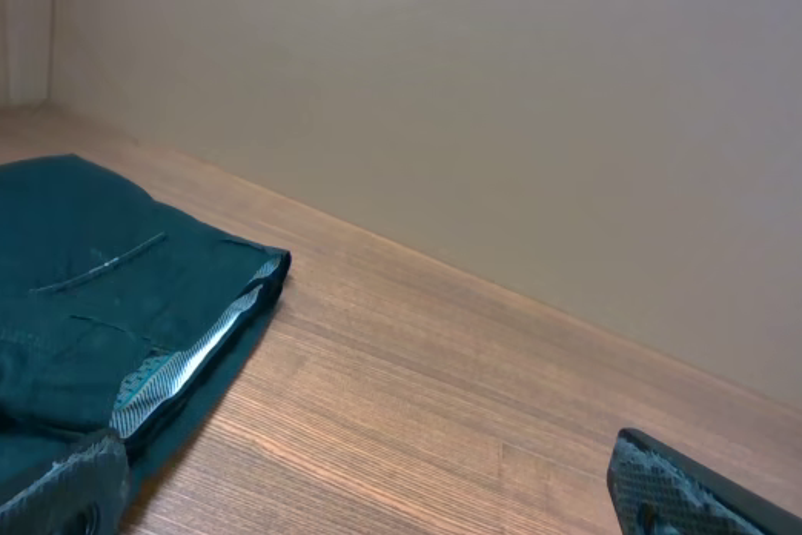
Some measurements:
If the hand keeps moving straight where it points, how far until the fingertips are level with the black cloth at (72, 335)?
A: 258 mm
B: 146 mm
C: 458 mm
B: 146 mm
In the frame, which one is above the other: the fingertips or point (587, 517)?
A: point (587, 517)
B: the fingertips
B: the fingertips
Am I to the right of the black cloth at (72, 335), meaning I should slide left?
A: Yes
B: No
A: Yes
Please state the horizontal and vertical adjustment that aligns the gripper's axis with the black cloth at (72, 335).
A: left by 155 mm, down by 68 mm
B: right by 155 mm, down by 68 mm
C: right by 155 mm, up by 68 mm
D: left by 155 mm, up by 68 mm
A: left by 155 mm, down by 68 mm
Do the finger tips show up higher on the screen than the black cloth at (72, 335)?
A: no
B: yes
A: no
